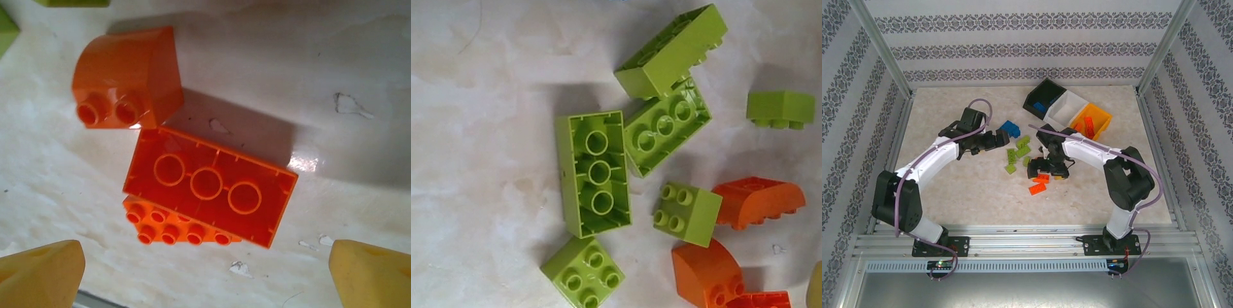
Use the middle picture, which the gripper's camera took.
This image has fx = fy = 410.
The left/right displacement of the green bricks at (x=590, y=173) relative to the tool tip is 1 centimeter to the left.
The green bricks at (x=590, y=173) appears at a camera distance of 22 centimeters.
